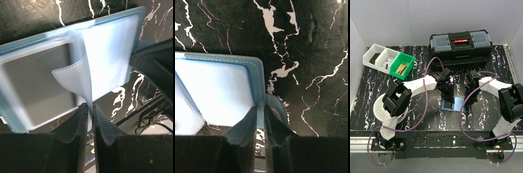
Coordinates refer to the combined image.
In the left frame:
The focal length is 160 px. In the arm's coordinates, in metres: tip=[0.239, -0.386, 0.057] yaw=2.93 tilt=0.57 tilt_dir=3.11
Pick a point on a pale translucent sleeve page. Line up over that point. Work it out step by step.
Pale translucent sleeve page: pixel (81, 77)
Going straight down, the gripper lands at: (76, 90)
Error right in the picture ≈ 0.006 m
Error up in the picture ≈ 0.015 m
Picture right, in the arm's axes = (cos(yaw), sin(yaw)) = (cos(2.93), sin(2.93)) = (-0.978, 0.210)
Picture up, in the arm's axes = (-sin(yaw), cos(yaw)) = (-0.210, -0.978)
Move = error right * picture right + error up * picture up = 0.006 * (-0.978, 0.210) + 0.015 * (-0.210, -0.978) = (-0.009, -0.013) m
Target = tip + move = (0.239, -0.386) + (-0.009, -0.013) = (0.230, -0.399) m
Distance to move = sqrt((-0.009)^2 + (-0.013)^2) = 0.016 m
Lined up before the move (within 0.02 m)? 0.016 < 0.02, so yes
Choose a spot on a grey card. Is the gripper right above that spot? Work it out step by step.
Grey card: pixel (34, 86)
Going straight down, the gripper lands at: (76, 90)
Error right in the picture ≈ -0.039 m
Error up in the picture ≈ 0.022 m
Picture right, in the arm's axes = (cos(yaw), sin(yaw)) = (cos(2.93), sin(2.93)) = (-0.978, 0.210)
Picture up, in the arm's axes = (-sin(yaw), cos(yaw)) = (-0.210, -0.978)
Move = error right * picture right + error up * picture up = -0.039 * (-0.978, 0.210) + 0.022 * (-0.210, -0.978) = (0.034, -0.030) m
Target = tip + move = (0.239, -0.386) + (0.034, -0.030) = (0.273, -0.416) m
Distance to move = sqrt(0.034^2 + (-0.030)^2) = 0.045 m
Lined up (within 0.02 m)? 0.045 >= 0.02, so no
